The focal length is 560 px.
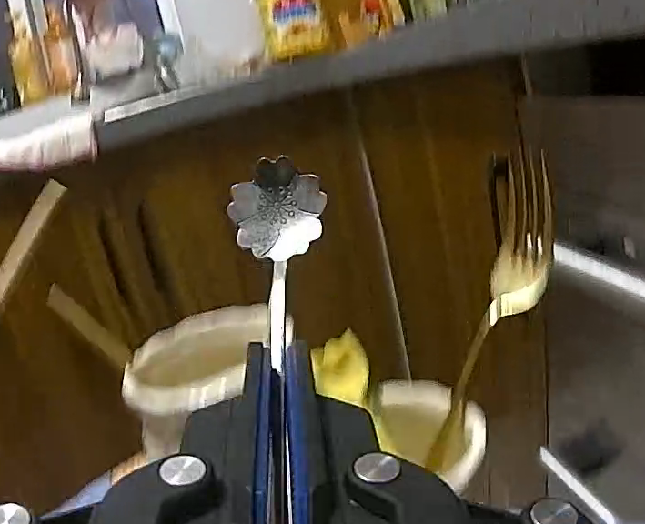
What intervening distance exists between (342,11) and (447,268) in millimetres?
753

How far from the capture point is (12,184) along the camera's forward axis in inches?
30.42

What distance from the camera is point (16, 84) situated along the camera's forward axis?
122.4 cm

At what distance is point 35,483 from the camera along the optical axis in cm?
89.6

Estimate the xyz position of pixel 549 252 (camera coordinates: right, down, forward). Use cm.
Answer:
(8.9, -0.3, 20.6)

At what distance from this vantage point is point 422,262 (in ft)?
2.577

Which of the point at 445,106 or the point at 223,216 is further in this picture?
the point at 223,216

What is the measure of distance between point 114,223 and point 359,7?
745 mm

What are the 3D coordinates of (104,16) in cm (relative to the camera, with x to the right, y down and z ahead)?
(-45.9, -52.0, 104.4)

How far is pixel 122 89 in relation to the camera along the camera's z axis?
1.265 metres

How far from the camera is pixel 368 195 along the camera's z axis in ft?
3.037

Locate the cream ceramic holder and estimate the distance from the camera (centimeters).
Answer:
[188,366], 27.1 centimeters

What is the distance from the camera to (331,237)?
0.927 meters

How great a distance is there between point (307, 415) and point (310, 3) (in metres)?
1.214

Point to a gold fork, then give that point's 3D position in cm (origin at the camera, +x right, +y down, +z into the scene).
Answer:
(516, 267), at (7.7, 0.3, 21.3)

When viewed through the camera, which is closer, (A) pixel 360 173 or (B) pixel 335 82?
(B) pixel 335 82

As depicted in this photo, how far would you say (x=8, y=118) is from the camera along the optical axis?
1.187m

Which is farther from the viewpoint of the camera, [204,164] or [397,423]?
[204,164]

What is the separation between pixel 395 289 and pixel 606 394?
0.561m

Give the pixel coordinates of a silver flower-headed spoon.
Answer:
(277, 212)

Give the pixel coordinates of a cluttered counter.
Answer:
(370, 57)
